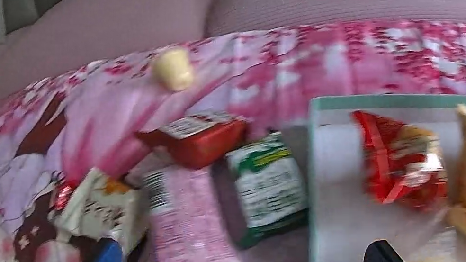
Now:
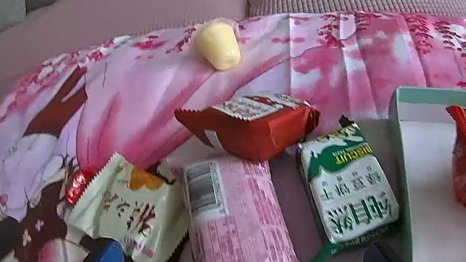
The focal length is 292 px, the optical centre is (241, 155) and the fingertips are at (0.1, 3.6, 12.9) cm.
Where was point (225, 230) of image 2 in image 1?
[169, 221]
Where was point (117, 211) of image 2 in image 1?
[95, 213]
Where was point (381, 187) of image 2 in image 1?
[294, 183]
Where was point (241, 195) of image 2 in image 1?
[182, 194]
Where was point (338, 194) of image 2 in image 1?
[257, 190]
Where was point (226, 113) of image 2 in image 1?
[168, 133]
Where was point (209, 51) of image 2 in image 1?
[165, 76]
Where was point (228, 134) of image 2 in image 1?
[174, 148]
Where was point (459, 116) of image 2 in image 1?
[362, 119]
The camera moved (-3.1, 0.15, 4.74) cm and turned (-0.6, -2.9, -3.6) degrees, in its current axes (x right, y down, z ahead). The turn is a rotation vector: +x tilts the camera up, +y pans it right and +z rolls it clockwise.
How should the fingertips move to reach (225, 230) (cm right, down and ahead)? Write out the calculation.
Match in image 1: (169, 221)
Lens distortion: small
Without the rotation = (169, 221) rotated by (0.6, 2.9, 3.6) degrees = (181, 213)
Parallax in x = 181 - 225 = -44 px
Pixels from centre = 181 - 241 = -60 px
Depth = (focal length · move right - pixels from centre · move ahead) / parallax = (292 · (-3.1) - (-60) · 4.74) / (-44) = (-905.2 - (-284.4)) / (-44) = -620.8 / (-44) = 14.1 cm
Right of the camera = (x - centre x) · depth / focal length = (225 - 241) · 14.1 / 292 = -0.8 cm
Down from the camera = (y - centre y) · depth / focal length = (230 - 155) · 14.1 / 292 = 3.6 cm
Offset = (right, down, depth) - fingertips = (-0.8, 3.6, 14.1) - (0.1, 3.6, 12.9) = (-0.9, 0.0, 1.2) cm
Between the fingers? maybe
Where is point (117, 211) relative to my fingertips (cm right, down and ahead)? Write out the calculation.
Match in image 1: (95, 213)
Lens distortion: too large to triangulate
Depth ≈ 17.4 cm
Right of the camera ≈ -8.0 cm
Down from the camera ≈ 3.6 cm
Offset = (right, down, depth) - fingertips = (-8.0, 3.6, 17.4) - (0.1, 3.6, 12.9) = (-8.1, 0.0, 4.5) cm
Between the fingers? no
